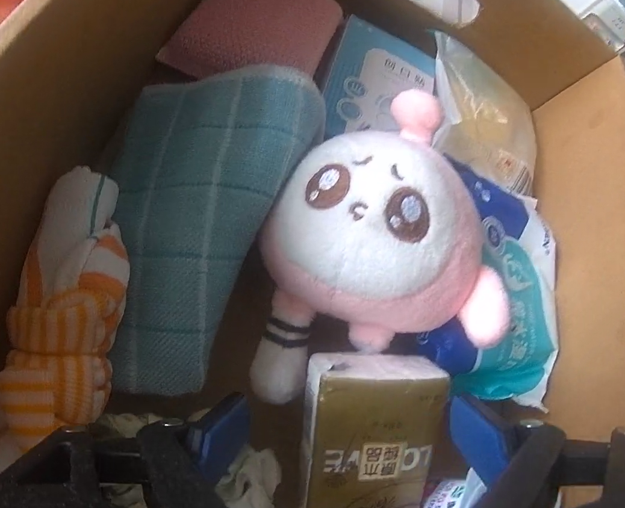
Any idea how far the teal checked cloth at (201, 223) is from point (445, 26)? Tell me briefly.
Answer: Just about 238 millimeters.
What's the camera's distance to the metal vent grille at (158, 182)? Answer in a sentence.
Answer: I can't answer that: there isn't a metal vent grille in the photo.
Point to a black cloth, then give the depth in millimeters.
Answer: No black cloth in view, so I can't say.
What's the distance to point (344, 47) from the camera position? Tell me briefly.
Answer: 264 millimeters or so.
Work out how far the cardboard box at (604, 223) is from the camera's viewpoint. Tell me briefly.
Answer: 224 millimeters.
I want to know how far the orange striped cloth at (56, 331) is from point (66, 259). Answer in a sentence.
Answer: That's roughly 26 millimeters.
Find a pink-and-white plush toy and give the pixel.
Answer: (376, 241)
